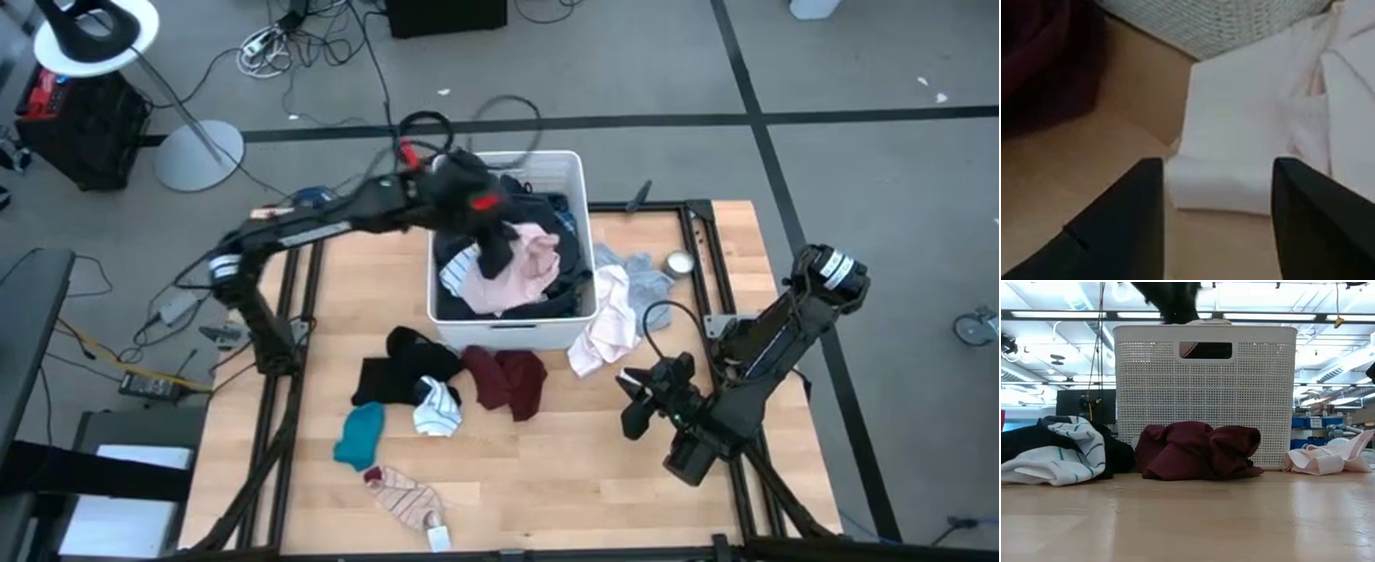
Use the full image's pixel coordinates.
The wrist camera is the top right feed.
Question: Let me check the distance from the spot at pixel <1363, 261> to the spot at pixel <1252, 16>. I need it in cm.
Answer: 17.8 cm.

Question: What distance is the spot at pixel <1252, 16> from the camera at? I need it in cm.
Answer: 23.4 cm.

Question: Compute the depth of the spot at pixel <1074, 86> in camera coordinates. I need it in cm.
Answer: 26.9 cm.

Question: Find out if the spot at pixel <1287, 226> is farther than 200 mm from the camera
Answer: No.

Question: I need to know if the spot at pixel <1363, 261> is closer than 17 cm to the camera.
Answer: Yes.

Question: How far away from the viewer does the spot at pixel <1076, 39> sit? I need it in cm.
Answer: 26.5 cm.

